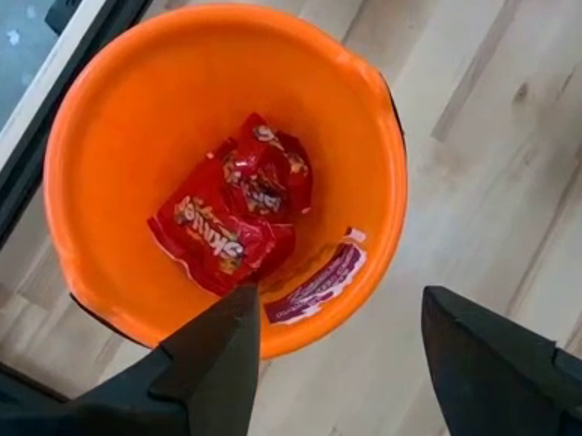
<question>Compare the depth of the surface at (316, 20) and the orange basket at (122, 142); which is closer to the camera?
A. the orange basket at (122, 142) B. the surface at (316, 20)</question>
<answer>A</answer>
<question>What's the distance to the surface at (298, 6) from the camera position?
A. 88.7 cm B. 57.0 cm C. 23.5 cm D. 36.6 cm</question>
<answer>D</answer>
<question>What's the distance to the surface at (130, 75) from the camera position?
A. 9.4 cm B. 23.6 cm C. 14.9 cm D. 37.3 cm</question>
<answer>B</answer>
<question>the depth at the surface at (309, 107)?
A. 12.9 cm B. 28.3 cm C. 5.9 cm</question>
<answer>B</answer>
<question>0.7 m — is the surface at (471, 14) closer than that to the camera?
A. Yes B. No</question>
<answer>A</answer>
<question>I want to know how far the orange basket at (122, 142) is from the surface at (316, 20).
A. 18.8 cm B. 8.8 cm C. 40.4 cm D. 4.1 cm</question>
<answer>A</answer>
